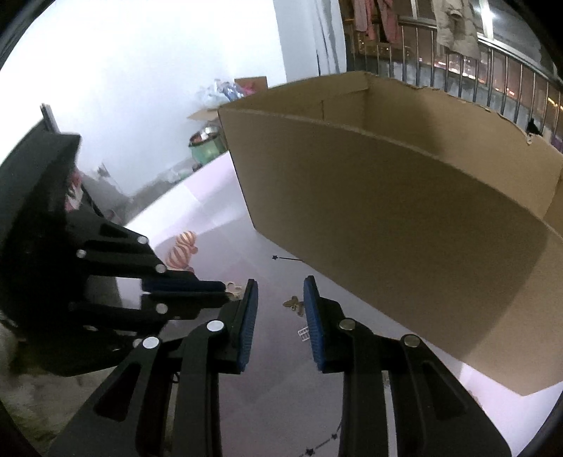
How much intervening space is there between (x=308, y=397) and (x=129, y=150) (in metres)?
1.566

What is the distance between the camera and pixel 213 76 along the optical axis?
3.854 ft

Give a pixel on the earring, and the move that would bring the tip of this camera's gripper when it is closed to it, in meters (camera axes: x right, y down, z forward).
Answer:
(234, 290), offset (-0.037, 0.009, 0.036)

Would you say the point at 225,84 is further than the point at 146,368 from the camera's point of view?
Yes

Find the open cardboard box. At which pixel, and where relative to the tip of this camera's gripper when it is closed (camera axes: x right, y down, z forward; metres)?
[404,217], offset (0.048, -0.042, -0.055)

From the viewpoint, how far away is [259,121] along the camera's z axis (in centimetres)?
10.0

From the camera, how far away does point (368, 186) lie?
7.8cm

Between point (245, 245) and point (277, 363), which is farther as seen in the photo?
point (245, 245)

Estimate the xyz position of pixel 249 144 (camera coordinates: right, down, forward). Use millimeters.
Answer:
(-18, -53, 122)

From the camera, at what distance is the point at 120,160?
1.098m

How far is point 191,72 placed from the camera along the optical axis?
1.062 meters

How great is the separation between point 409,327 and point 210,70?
65.41 inches

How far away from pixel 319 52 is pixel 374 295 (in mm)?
1418

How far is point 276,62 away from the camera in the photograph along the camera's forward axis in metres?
0.947

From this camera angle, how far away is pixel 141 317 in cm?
10.7

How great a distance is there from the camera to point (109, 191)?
1.152m

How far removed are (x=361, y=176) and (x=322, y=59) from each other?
139.8 cm

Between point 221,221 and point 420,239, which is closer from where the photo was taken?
point 420,239

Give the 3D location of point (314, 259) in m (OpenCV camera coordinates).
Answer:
(0.026, 0.019, 0.158)

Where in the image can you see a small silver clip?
(303,333)
